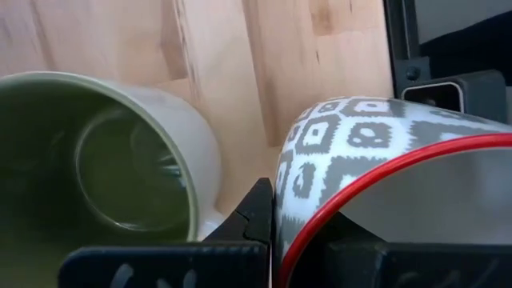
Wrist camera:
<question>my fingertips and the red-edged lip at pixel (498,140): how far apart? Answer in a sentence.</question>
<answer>Measured at the fingertips, my distance to the red-edged lip at pixel (498,140) is 2.8 in.</answer>
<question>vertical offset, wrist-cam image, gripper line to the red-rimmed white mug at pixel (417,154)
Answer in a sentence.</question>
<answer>In the gripper frame, the vertical correction needed to align with the red-rimmed white mug at pixel (417,154) is 1.3 in up.</answer>
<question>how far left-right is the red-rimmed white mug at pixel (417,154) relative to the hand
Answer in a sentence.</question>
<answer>The side-to-side move that centers the gripper on the red-rimmed white mug at pixel (417,154) is 1.0 in to the right.</answer>
